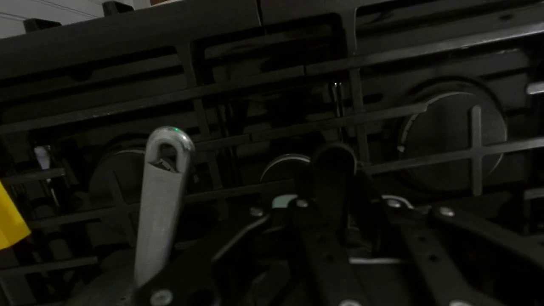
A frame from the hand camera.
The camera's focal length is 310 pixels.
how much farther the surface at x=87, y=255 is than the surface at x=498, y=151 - 7.9cm
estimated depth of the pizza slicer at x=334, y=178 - 16.4cm
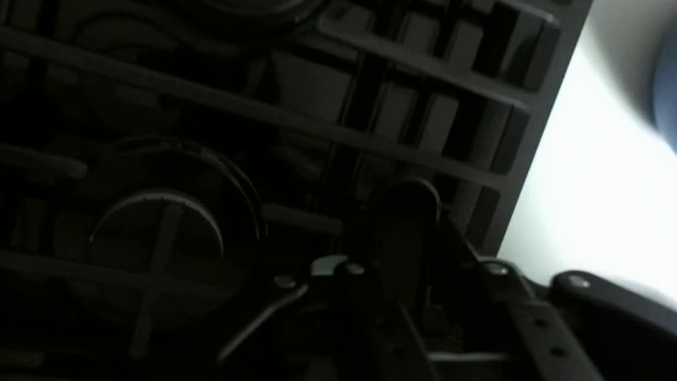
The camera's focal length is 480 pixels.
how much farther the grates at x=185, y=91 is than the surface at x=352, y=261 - 9.4cm
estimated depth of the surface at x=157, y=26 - 24.5cm
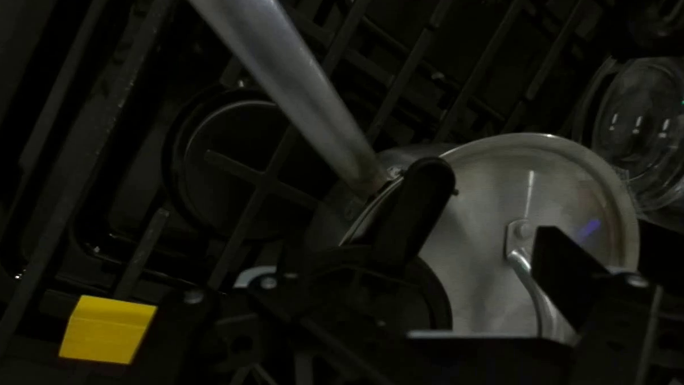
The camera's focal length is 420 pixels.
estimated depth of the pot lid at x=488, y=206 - 21.5cm
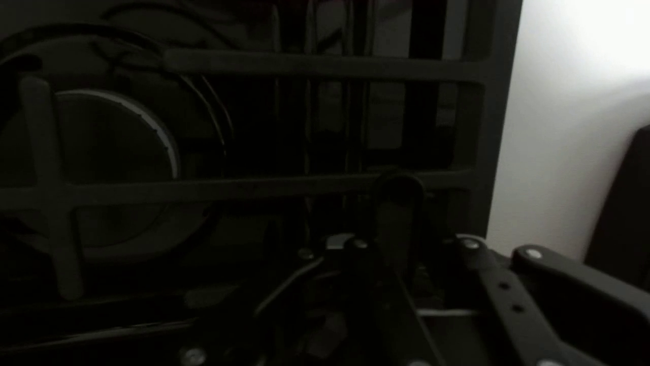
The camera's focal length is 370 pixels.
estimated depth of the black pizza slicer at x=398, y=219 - 16.1cm
